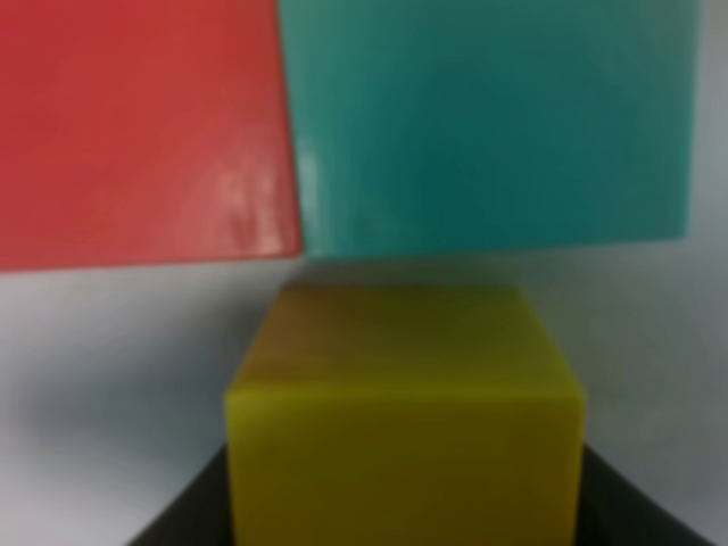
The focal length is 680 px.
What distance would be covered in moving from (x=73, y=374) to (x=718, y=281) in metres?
0.10

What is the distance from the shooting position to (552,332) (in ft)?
0.36

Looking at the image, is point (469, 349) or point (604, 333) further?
point (604, 333)

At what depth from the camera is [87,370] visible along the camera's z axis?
0.383ft

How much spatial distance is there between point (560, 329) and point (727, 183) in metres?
0.03

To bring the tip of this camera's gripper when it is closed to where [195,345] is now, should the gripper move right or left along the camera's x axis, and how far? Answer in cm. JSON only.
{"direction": "left", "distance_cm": 3.2}

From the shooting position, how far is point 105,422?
119mm

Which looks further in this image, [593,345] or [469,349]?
[593,345]

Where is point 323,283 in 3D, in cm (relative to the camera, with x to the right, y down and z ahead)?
(-0.6, 0.1, 11.3)

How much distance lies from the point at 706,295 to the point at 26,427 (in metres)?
0.12

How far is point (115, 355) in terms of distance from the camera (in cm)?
11.6

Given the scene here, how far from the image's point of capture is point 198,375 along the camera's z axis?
0.12m

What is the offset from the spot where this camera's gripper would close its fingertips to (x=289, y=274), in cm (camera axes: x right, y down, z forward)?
(-1.6, -3.1, -0.8)

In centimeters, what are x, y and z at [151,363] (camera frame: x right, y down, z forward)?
(-3.5, 1.4, 11.6)

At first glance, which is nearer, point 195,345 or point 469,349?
point 469,349

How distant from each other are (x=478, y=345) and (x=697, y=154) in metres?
0.04

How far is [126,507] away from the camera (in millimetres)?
103

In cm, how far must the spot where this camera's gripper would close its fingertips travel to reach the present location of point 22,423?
6.4

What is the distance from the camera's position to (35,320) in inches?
4.52

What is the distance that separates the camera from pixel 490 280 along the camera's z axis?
11.1 centimetres

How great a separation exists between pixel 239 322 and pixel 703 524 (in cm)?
7.5

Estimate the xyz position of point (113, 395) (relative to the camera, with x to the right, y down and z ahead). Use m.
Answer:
(-0.042, 0.020, 0.118)

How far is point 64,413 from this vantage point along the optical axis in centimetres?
11.9

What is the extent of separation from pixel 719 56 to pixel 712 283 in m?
0.03
